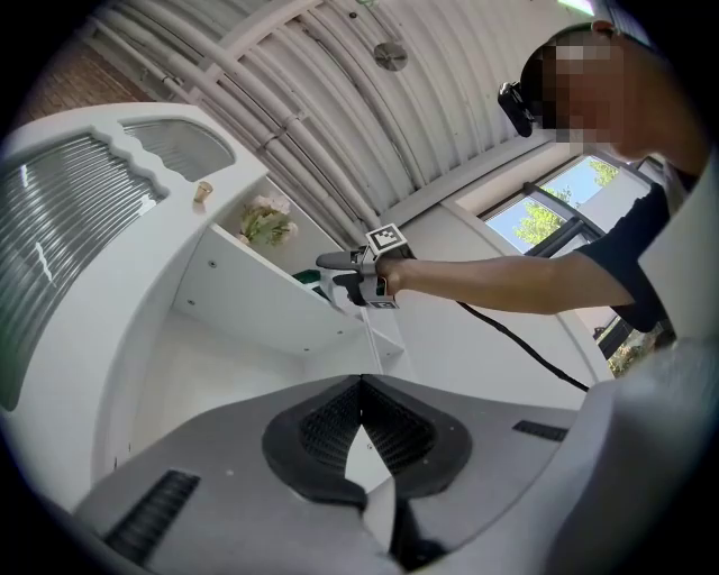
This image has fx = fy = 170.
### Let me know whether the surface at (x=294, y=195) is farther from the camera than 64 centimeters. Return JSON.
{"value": true}

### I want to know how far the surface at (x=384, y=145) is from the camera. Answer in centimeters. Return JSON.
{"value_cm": 119.9}

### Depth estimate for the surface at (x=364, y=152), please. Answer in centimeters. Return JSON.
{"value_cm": 122.2}

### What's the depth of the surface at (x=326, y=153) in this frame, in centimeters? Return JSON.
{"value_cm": 86.8}

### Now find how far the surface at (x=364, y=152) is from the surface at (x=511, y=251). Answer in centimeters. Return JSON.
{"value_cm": 136.7}

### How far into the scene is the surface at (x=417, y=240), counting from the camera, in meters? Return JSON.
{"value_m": 1.394}

